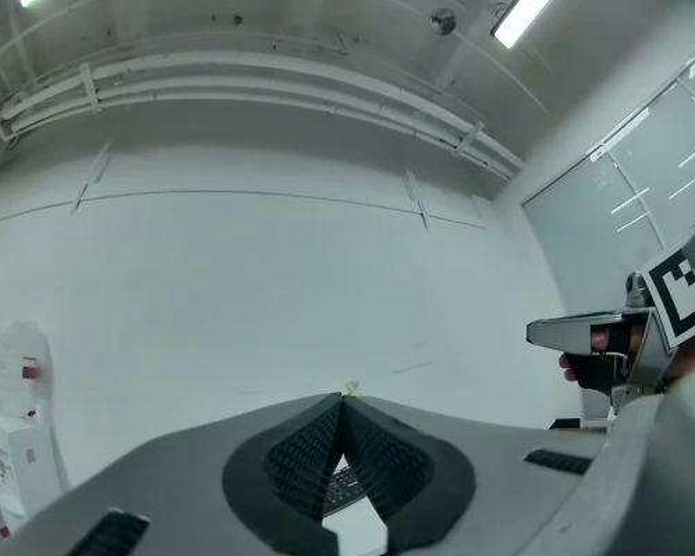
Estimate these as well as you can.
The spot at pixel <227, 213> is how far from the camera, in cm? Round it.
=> ~113cm.
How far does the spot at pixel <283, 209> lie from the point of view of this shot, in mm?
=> ~1267mm.
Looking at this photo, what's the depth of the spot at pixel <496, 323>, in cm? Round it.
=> ~148cm.
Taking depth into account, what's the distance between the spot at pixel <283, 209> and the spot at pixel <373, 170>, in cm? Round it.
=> ~97cm.
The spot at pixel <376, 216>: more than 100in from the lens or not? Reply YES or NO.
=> NO.
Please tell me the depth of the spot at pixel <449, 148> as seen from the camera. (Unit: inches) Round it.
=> ~68in.
